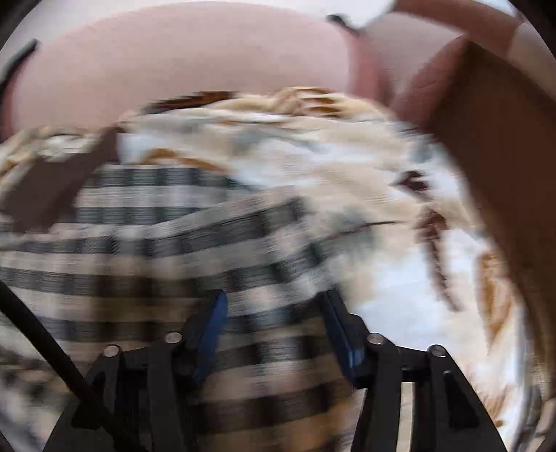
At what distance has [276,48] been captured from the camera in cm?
27.3

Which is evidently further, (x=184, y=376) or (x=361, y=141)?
(x=361, y=141)

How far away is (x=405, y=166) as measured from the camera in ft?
0.85

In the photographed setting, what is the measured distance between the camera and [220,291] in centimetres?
10.3

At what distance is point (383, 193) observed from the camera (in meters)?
0.22

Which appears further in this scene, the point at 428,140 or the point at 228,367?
the point at 428,140

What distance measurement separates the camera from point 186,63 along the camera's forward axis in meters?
0.24

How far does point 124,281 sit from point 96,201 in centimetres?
7.2

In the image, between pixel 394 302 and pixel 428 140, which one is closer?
pixel 394 302

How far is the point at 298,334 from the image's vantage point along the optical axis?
10.1 centimetres

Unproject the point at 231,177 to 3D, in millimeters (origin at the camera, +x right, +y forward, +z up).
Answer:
(-41, 191, 43)

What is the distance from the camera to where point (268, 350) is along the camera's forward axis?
3.73 inches

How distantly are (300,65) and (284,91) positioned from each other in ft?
0.20

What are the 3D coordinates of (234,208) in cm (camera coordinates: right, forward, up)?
(-2.7, 13.5, 1.1)

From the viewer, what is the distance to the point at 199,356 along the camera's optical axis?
0.07 metres

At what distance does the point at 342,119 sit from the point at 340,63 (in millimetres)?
131

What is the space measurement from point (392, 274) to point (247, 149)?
181 mm

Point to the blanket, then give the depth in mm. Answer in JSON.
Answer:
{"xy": [387, 204], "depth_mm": 215}

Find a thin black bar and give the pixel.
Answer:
(37, 335)
